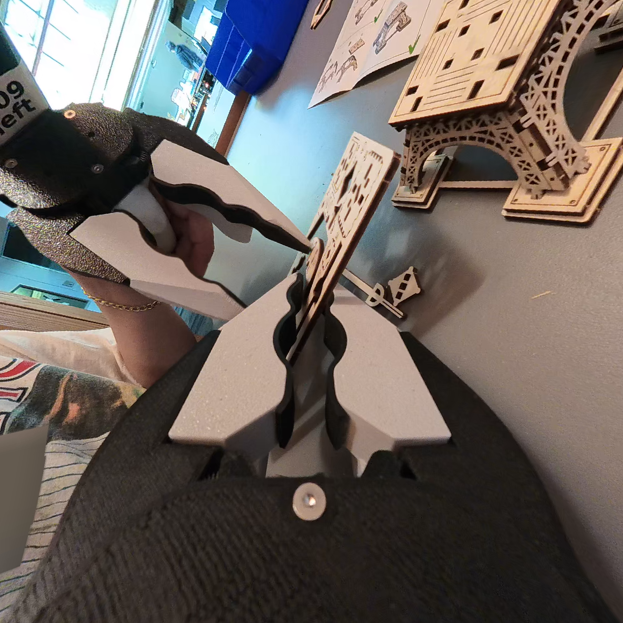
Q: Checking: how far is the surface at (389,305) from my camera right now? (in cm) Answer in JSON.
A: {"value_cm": 13.0}
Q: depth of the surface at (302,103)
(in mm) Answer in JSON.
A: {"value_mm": 325}
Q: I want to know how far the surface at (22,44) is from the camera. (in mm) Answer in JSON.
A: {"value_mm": 3781}
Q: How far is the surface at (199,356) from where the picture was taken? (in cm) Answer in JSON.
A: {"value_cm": 8.4}
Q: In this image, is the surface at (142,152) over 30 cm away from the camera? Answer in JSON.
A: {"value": false}
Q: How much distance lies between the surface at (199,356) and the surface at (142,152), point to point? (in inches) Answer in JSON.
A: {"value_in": 5.6}
